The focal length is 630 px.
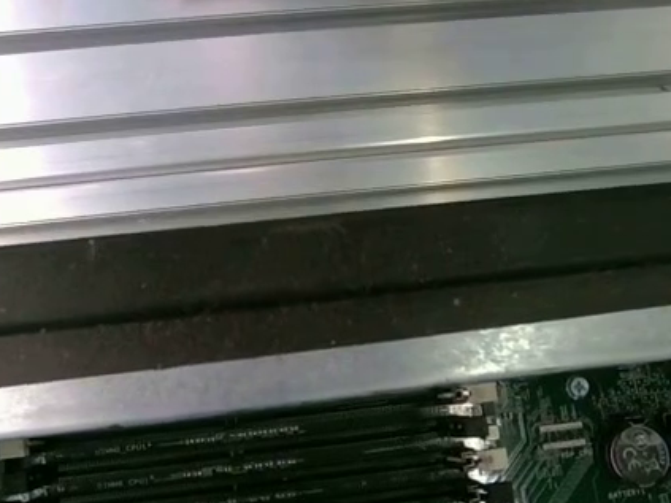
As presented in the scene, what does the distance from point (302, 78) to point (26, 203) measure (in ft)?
0.40

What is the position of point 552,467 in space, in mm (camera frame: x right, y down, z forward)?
(72, 72, 212)

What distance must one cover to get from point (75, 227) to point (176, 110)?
0.203 feet

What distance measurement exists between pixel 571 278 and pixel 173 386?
0.04 metres

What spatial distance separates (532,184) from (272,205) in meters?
0.11

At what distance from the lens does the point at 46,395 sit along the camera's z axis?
0.187 feet

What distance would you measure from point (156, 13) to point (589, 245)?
236 mm

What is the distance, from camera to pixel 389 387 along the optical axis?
62 mm

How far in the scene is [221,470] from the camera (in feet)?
0.64

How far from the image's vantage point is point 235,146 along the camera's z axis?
0.823ft

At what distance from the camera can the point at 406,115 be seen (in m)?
0.26

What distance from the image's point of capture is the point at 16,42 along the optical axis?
247mm

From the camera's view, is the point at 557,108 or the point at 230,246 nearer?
the point at 230,246

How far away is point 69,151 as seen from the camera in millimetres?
241

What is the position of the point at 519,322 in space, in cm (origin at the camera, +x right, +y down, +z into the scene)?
(1.9, 0.7, 6.5)

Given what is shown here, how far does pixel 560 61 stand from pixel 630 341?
24.1 centimetres

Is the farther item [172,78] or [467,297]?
[172,78]

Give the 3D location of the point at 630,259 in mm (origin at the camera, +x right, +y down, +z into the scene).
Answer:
(30, 1, 67)

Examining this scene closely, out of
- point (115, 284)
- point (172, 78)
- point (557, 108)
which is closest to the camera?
point (115, 284)

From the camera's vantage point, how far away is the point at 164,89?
252 millimetres

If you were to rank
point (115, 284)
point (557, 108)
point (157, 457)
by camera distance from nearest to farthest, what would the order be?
1. point (115, 284)
2. point (157, 457)
3. point (557, 108)

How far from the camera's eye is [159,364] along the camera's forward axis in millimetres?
59

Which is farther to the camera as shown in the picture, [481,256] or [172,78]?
[172,78]
